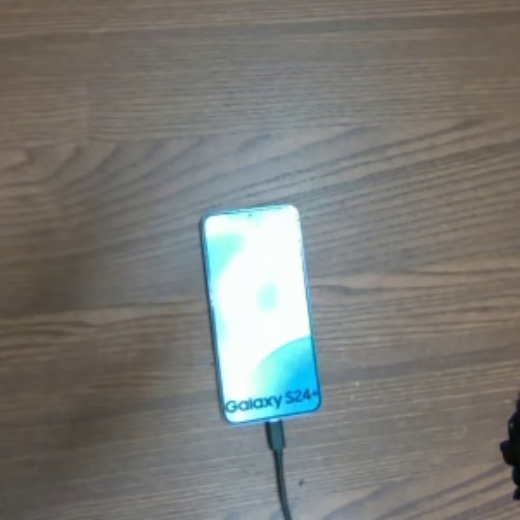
- the phone seen at column 258, row 287 longest visible dimension: 15.6cm
- the phone seen at column 258, row 287 width, estimated: 7.4cm
- distance camera to the phone seen at column 258, row 287: 42.8cm
